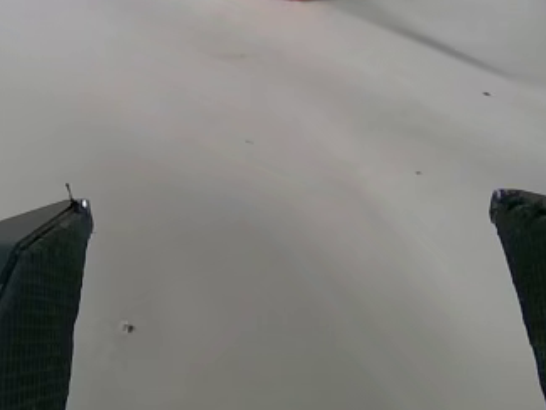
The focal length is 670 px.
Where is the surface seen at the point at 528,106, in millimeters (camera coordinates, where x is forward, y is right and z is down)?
(276, 104, -40)

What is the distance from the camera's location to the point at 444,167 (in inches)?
9.57

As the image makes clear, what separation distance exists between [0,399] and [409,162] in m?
0.197

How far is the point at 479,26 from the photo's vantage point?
318 mm

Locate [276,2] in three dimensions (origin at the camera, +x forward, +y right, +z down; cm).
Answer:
(31.0, 0.1, -9.6)

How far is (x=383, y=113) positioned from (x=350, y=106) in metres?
0.013

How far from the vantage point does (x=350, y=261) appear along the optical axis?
20.7 cm

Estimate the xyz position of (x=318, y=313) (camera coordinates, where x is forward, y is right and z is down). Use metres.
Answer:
(0.190, 0.013, 0.031)

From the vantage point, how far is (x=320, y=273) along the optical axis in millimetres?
202

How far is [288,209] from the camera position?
0.218m

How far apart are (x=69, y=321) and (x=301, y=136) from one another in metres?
0.167

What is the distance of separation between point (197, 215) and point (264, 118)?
0.058 metres

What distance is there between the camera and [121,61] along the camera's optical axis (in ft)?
0.869

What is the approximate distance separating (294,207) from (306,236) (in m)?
0.012

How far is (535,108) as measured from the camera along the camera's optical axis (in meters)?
0.276

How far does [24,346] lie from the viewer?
0.072m

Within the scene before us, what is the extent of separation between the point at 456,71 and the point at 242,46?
0.304ft

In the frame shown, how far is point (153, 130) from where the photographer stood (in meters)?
0.241
